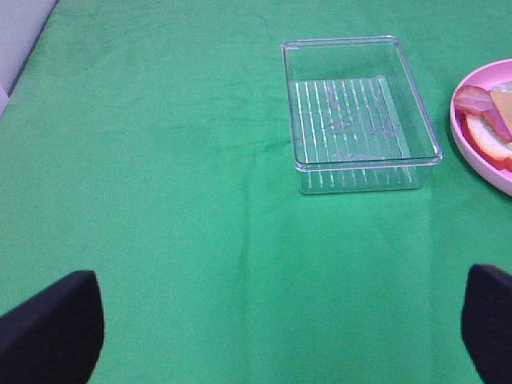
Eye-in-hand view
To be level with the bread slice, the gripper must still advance 13 inches.
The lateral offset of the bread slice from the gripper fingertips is 9 inches to the right.
